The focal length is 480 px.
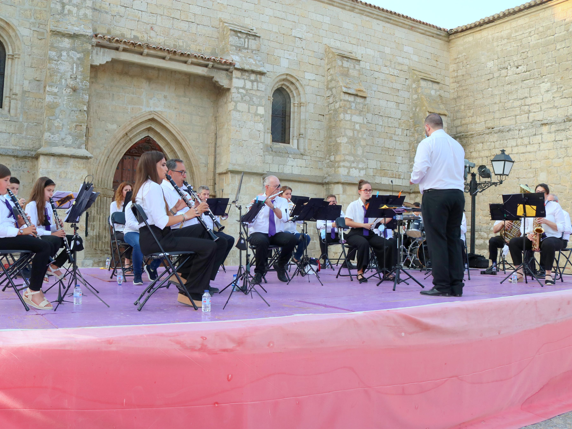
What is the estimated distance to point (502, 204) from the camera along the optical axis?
7.84m

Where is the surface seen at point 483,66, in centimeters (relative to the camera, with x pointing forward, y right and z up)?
(1825, 743, 556)

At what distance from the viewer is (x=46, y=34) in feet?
39.8

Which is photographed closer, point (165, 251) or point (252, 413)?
point (252, 413)

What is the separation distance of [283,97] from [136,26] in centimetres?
522

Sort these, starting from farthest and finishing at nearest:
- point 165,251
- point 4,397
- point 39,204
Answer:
point 39,204 → point 165,251 → point 4,397

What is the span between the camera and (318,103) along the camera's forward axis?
53.6 ft

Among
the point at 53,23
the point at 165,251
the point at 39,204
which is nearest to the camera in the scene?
the point at 165,251

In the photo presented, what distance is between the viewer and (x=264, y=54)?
1517 cm

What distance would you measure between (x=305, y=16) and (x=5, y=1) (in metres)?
8.80

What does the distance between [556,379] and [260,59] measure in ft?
39.5

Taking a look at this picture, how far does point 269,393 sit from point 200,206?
2.12m

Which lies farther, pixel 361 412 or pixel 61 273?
pixel 61 273

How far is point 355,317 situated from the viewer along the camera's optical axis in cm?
331

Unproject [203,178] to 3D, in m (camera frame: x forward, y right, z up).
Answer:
(14.49, -2.49, 1.09)

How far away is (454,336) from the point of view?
3.81 meters

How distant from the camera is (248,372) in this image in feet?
9.41

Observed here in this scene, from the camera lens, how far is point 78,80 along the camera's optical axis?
1141 cm

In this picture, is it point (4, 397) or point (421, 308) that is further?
point (421, 308)

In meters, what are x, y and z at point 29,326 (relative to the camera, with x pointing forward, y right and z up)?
(3.68, -1.98, -0.86)

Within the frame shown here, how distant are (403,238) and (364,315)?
29.7ft

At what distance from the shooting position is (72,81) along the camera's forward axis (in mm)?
11341

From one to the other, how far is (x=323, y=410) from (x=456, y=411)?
1.27 meters
